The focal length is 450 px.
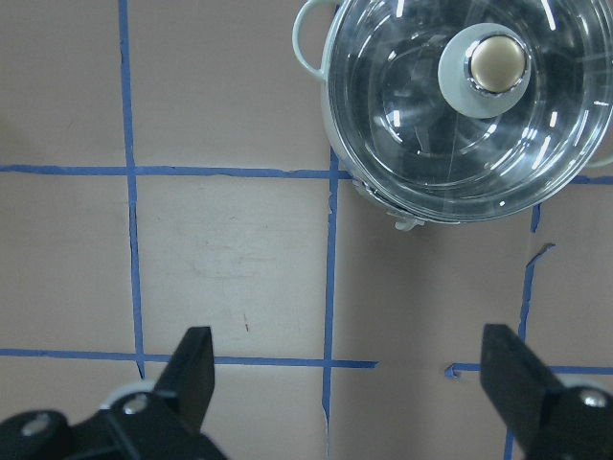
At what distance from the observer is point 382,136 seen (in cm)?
44.8

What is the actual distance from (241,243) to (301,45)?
9.33 inches

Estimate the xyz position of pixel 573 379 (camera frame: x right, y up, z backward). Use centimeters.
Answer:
(32.4, -18.9, -56.0)

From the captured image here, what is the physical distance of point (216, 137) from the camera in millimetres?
517

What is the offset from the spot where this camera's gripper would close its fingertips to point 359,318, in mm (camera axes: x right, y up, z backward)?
(44, -73, -393)

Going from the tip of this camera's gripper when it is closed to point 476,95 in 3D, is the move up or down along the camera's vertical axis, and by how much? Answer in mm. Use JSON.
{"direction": "up", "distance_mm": 135}

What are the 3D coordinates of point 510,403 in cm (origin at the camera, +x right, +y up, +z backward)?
(5.4, -4.8, -12.3)

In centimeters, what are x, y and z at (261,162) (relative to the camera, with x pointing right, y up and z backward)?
(-6.1, 7.7, -52.1)

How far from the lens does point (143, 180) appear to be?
526 mm

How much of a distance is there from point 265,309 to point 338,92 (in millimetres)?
287

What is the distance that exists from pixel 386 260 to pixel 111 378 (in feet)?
1.248

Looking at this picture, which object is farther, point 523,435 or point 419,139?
point 419,139

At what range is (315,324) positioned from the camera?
21.85 inches

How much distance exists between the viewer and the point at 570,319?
1.799ft

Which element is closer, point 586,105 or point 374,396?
point 586,105

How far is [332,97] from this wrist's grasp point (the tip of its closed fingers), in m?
0.265

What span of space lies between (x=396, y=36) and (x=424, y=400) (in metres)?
0.430

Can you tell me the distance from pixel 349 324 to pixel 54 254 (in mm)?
370

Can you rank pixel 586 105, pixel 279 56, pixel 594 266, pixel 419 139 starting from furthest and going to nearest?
pixel 594 266, pixel 279 56, pixel 419 139, pixel 586 105

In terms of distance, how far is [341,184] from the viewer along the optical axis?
1.721ft

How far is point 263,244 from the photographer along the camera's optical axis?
1.767 ft

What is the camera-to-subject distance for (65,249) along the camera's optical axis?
0.543 metres

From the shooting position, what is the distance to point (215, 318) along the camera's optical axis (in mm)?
556

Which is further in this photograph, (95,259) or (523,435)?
(95,259)

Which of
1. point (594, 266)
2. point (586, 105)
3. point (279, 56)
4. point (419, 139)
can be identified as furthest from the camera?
point (594, 266)

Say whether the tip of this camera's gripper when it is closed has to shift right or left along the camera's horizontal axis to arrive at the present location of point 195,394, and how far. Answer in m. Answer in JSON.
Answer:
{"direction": "left", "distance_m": 0.044}

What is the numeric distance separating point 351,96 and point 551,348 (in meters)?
0.406
